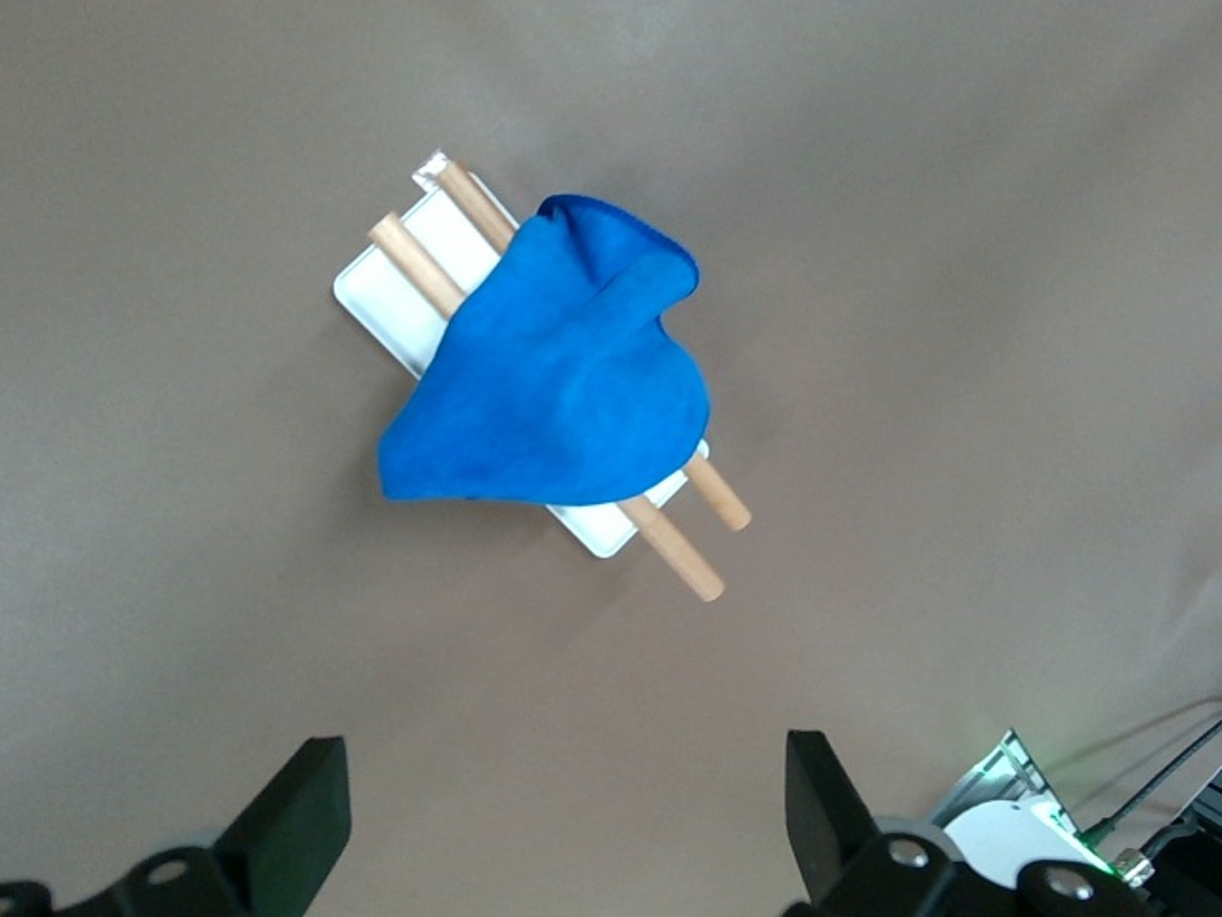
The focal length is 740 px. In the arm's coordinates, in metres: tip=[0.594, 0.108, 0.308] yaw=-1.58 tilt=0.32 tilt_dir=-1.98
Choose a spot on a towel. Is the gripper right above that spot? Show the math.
Towel: pixel (556, 373)
Going straight down, the gripper lands at: (451, 468)
Gap right in the image ≈ 0.033 m
Gap up in the image ≈ 0.068 m
Image right, in the arm's axes = (cos(yaw), sin(yaw)) = (cos(-1.58), sin(-1.58)) = (-0.009, -1.000)
Image up, in the arm's axes = (-sin(yaw), cos(yaw)) = (1.000, -0.009)
Move = gap right × image right + gap up × image up = 0.033 × (-0.009, -1.000) + 0.068 × (1.000, -0.009) = (0.068, -0.034) m
Target = tip + move = (0.594, 0.108) + (0.068, -0.034) = (0.662, 0.074) m
Length of the move = √(0.068² + (-0.034)²) = 0.076 m
Lined up (within 0.02 m)? 0.076 ≥ 0.02, so no
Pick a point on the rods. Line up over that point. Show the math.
Rods: pixel (692, 558)
Going straight down, the gripper lands at: (451, 468)
Gap right in the image ≈ 0.107 m
Gap up in the image ≈ -0.030 m
Image right, in the arm's axes = (cos(yaw), sin(yaw)) = (cos(-1.58), sin(-1.58)) = (-0.009, -1.000)
Image up, in the arm's axes = (-sin(yaw), cos(yaw)) = (1.000, -0.009)
Move = gap right × image right + gap up × image up = 0.107 × (-0.009, -1.000) + (-0.030) × (1.000, -0.009) = (-0.031, -0.107) m
Target = tip + move = (0.594, 0.108) + (-0.031, -0.107) = (0.563, 0.001) m
Length of the move = √((-0.031)² + (-0.107)²) = 0.111 m
Lined up already (within 0.02 m)? 0.111 ≥ 0.02, so no
